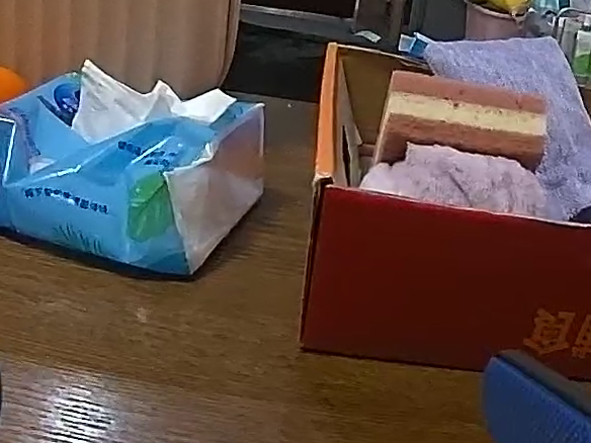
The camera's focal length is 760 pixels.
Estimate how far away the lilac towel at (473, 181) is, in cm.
32.0
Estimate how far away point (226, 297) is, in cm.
31.6
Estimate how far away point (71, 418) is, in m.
0.24
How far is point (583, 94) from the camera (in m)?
0.45
